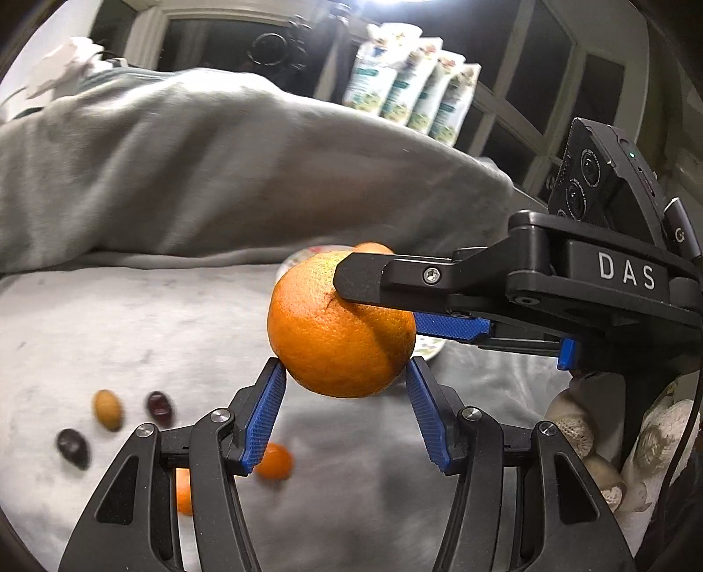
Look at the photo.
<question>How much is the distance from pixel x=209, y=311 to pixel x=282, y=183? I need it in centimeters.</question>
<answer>Around 14.9 centimeters</answer>
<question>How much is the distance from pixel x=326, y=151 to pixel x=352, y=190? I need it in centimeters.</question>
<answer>Around 6.2 centimeters</answer>
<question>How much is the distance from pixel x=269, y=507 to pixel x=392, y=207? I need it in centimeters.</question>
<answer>Around 35.0 centimeters</answer>
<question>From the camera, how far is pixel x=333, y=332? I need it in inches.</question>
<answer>Around 3.9 inches</answer>
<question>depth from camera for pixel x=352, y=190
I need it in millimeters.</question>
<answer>Around 307 millimeters</answer>
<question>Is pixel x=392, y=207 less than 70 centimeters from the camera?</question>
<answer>Yes</answer>
